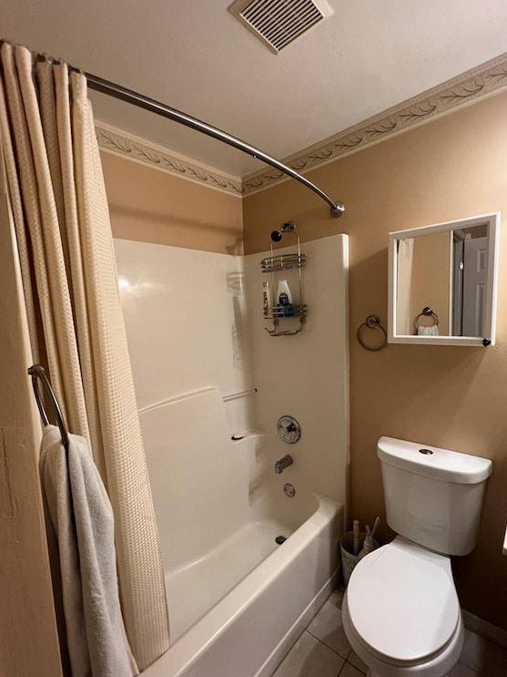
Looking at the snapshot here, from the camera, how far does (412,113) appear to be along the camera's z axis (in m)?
1.34

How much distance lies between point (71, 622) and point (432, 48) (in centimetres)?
189

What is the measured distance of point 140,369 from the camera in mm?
1497

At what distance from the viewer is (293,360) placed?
178 cm

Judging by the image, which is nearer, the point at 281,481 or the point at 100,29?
the point at 100,29

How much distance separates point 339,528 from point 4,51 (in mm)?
2105

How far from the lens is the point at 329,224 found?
5.31 ft

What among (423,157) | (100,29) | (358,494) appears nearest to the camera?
(100,29)

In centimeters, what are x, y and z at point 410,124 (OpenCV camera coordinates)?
(68, -92, 136)

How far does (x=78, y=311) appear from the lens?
73cm

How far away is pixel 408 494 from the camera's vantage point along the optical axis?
50.9 inches

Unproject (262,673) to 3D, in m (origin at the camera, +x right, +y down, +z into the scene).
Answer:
(0.04, 1.33, 1.15)

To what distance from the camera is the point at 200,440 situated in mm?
1674

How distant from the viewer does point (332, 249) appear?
1567 mm

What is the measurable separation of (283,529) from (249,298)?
147cm

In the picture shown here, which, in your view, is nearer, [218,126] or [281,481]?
[218,126]

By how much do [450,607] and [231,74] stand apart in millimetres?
2034

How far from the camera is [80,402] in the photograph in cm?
71

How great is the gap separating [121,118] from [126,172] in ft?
0.70

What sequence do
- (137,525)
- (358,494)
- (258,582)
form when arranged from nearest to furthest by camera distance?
(137,525), (258,582), (358,494)

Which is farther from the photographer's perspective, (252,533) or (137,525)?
(252,533)

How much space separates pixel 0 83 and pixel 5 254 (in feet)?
1.91

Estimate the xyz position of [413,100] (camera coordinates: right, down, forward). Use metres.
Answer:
(0.68, -1.00, 1.33)
